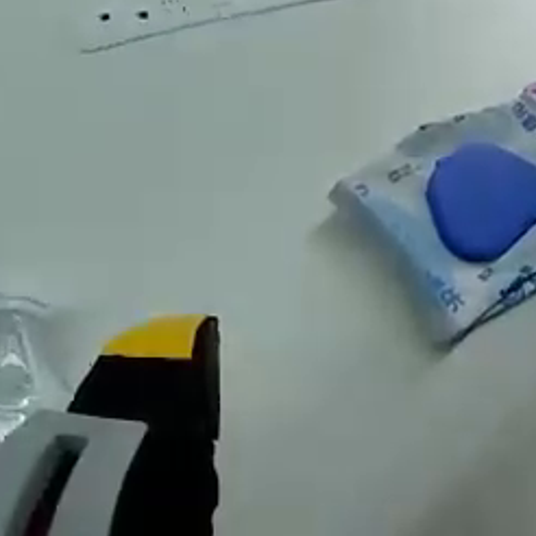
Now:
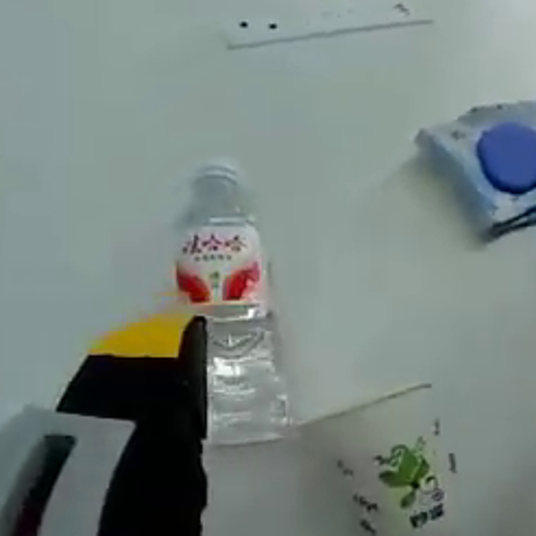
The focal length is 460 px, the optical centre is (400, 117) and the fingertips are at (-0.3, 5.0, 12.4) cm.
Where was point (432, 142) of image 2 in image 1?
[356, 201]
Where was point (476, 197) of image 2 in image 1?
[425, 283]
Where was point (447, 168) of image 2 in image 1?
[381, 241]
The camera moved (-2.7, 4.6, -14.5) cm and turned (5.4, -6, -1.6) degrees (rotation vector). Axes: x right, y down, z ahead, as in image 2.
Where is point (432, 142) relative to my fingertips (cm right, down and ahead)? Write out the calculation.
In image 1: (356, 201)
Lens distortion: small
Without the rotation = (356, 201) rotated by (-5.4, 6, 1.6) degrees = (401, 246)
Shift in y = 246 - 142 = 104 px
Pixels from centre = 246 - 117 = 129 px
Depth = (focal length * move down - pixels from centre * move ahead) / shift = (460 * 4.6 - 129 * (-14.5)) / 104 = (2116 - (-1870.5)) / 104 = 3986.5 / 104 = 38.3 cm
Right of the camera = (x - centre x) * depth / focal length = (432 - 400) * 38.3 / 460 = 2.7 cm
Down from the camera = (y - centre y) * depth / focal length = (142 - 117) * 38.3 / 460 = 2.1 cm
Offset = (right, down, depth) - fingertips = (2.7, 2.1, 38.3) - (-0.3, 5.0, 12.4) = (3.0, -2.9, 25.9) cm
Between the fingers? no
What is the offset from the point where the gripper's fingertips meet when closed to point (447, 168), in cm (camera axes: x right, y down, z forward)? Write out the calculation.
In image 1: (381, 241)
Lens distortion: small
Without the rotation = (381, 241) rotated by (-5.4, 6, 1.6) degrees = (425, 289)
Shift in y = 289 - 168 = 121 px
Pixels from centre = 289 - 117 = 172 px
Depth = (focal length * move down - pixels from centre * move ahead) / shift = (460 * 4.6 - 172 * (-14.5)) / 121 = (2116 - (-2494)) / 121 = 4610 / 121 = 38.1 cm
Right of the camera = (x - centre x) * depth / focal length = (447 - 400) * 38.1 / 460 = 3.9 cm
Down from the camera = (y - centre y) * depth / focal length = (168 - 117) * 38.1 / 460 = 4.2 cm
Offset = (right, down, depth) - fingertips = (3.9, 4.2, 38.1) - (-0.3, 5.0, 12.4) = (4.2, -0.8, 25.7) cm
Between the fingers? no
